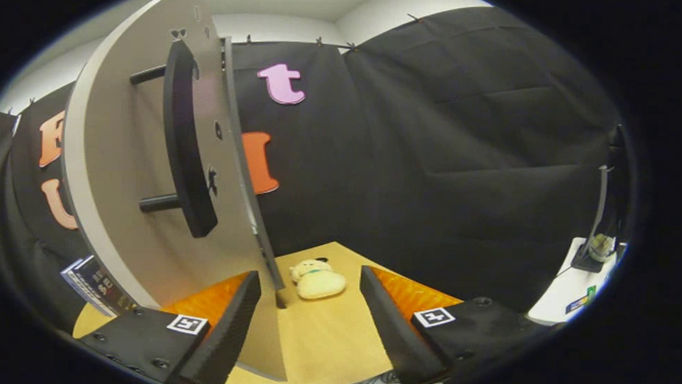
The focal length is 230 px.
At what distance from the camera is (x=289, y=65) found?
0.885 m

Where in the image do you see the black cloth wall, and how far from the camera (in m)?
[468, 145], 0.758 m

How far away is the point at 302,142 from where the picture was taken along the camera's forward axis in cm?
93.5

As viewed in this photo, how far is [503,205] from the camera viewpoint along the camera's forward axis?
2.280 feet

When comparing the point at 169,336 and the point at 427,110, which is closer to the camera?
the point at 169,336

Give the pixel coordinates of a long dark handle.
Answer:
[186, 145]

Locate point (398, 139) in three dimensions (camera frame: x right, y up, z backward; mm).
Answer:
(255, 260, -959)

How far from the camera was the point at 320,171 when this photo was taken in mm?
974

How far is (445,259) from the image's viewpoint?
0.891 m

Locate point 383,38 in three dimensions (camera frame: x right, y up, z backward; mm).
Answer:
(248, 862, -874)

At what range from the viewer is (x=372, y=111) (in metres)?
1.020

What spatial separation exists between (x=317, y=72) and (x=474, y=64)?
2.303 feet

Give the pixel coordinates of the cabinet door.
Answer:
(131, 165)

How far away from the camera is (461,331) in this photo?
0.067 meters

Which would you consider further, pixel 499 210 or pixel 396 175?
pixel 396 175

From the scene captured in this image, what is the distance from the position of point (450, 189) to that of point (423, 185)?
0.117 metres

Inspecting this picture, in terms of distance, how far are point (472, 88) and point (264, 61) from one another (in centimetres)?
88.0

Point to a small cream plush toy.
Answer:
(316,280)

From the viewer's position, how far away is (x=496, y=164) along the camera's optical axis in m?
0.693

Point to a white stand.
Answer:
[573, 282]

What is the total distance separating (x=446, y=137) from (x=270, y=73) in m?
0.794

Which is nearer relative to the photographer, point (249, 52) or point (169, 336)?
point (169, 336)
